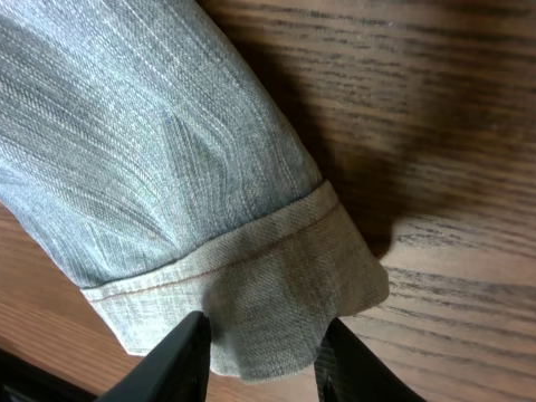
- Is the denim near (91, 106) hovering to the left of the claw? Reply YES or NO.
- YES.
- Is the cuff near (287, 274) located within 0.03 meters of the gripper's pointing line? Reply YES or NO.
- YES.
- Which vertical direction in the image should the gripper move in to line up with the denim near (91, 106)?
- Up.
